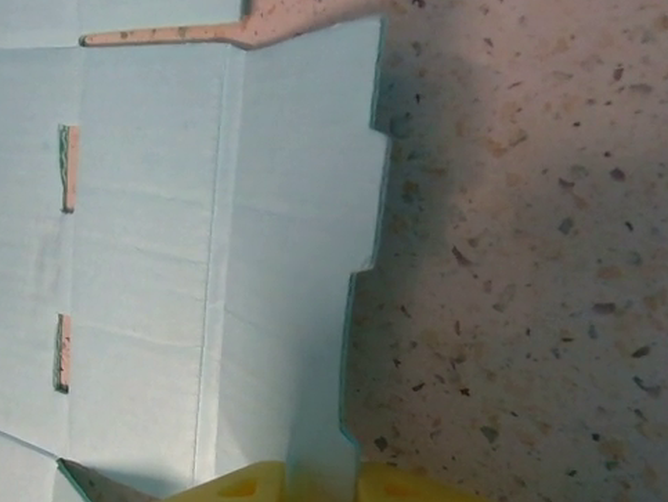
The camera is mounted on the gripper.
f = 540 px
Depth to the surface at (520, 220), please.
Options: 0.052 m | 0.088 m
0.088 m
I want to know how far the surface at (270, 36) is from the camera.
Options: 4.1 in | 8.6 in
4.1 in
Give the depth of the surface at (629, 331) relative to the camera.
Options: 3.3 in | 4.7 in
3.3 in
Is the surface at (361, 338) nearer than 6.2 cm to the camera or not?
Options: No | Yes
No
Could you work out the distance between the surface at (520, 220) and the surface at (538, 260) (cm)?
0.7 cm
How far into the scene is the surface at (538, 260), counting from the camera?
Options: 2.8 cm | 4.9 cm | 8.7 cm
8.7 cm
